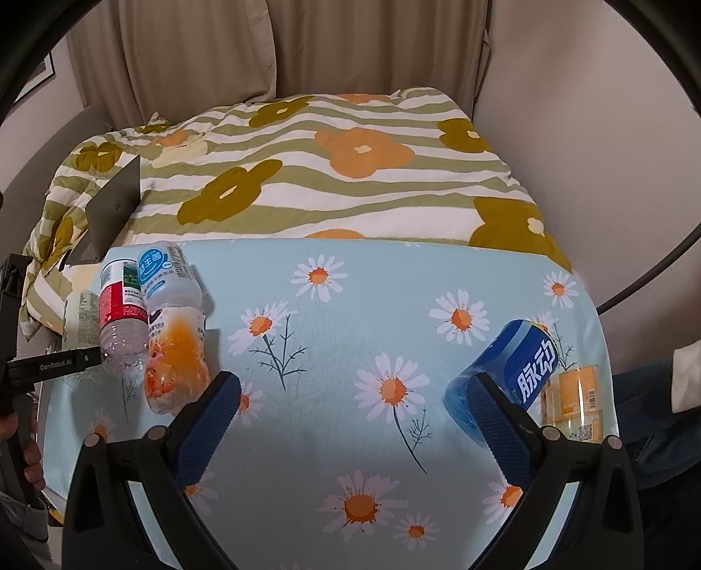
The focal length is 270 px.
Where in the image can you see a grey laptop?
(114, 206)

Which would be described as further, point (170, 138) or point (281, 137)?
point (170, 138)

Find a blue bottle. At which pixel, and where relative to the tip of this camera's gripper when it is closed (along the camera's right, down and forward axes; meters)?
(517, 368), offset (0.115, 0.013, 0.030)

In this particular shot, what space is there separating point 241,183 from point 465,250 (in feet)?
1.945

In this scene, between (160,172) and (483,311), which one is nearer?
(483,311)

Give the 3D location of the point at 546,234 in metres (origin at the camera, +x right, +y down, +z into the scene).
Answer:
(0.372, -0.123, 0.407)

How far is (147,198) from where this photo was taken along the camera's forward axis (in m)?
0.661

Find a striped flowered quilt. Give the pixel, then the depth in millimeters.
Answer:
(351, 167), 664 millimeters

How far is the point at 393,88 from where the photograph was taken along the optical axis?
1.093m

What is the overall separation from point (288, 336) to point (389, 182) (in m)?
0.533

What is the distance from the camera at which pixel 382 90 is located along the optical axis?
108.0cm

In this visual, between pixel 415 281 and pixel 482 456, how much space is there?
0.180 meters

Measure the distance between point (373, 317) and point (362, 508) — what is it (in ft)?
0.556

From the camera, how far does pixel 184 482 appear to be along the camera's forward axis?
2.18 inches

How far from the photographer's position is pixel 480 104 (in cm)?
93.5

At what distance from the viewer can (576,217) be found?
547 millimetres

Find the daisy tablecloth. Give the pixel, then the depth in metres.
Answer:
(351, 307), 0.252 metres

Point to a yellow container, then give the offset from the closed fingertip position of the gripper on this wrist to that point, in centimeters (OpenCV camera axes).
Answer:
(574, 395), offset (18.3, 4.3, 2.6)

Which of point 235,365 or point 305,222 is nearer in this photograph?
point 235,365

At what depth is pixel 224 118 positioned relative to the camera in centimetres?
89.2

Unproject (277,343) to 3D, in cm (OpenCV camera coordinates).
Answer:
(-6.7, 4.0, 23.4)

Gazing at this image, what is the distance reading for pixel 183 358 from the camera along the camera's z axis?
6.86 inches
